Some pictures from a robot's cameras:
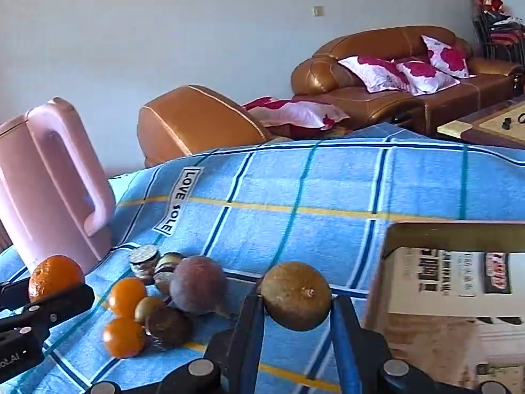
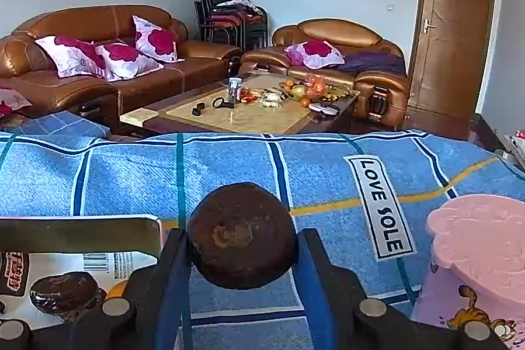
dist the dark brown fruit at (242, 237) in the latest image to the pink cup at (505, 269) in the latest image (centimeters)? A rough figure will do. 13
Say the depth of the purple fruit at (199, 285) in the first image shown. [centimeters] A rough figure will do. 23
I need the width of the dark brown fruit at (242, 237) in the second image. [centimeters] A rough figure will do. 3
